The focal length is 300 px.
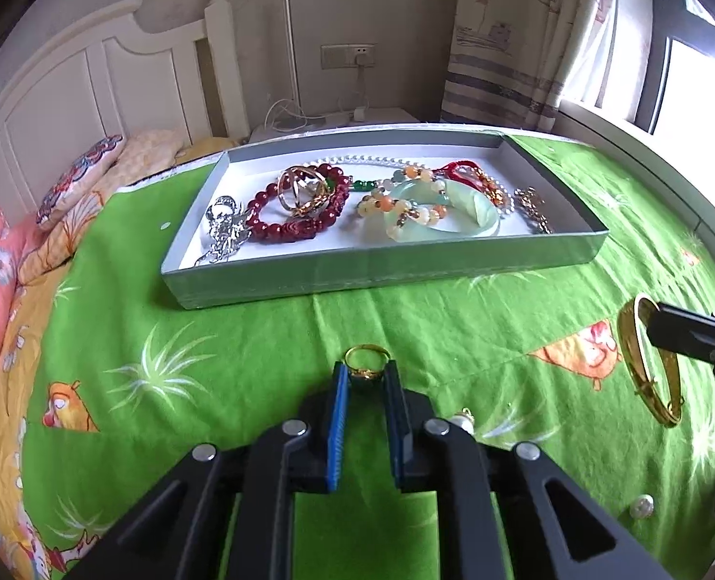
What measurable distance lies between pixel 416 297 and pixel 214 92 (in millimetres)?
962

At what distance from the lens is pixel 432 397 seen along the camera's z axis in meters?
0.121

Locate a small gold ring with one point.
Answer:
(367, 360)

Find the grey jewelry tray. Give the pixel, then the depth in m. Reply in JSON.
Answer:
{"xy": [367, 271], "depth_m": 0.154}

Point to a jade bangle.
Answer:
(463, 213)

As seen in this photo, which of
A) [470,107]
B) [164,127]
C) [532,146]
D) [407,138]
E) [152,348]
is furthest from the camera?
[164,127]

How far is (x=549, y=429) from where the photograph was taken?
105mm

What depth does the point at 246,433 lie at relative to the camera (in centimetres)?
11.3

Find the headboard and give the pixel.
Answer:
[102,93]

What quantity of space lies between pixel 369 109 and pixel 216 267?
37.16 inches

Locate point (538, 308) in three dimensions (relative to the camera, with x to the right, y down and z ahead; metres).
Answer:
(0.106, 0.010, 0.151)

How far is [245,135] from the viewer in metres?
0.832

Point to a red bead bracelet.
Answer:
(290,228)

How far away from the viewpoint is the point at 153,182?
0.294m

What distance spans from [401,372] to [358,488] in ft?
0.182

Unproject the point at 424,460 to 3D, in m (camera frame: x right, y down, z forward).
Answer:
(0.018, 0.045, 0.068)

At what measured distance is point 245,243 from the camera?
191 millimetres

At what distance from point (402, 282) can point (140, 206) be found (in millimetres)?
295

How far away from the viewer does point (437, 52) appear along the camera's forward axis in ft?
2.490

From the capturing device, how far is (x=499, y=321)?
0.481 ft

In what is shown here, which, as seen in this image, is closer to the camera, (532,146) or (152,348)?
(152,348)

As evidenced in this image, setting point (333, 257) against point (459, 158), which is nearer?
point (333, 257)
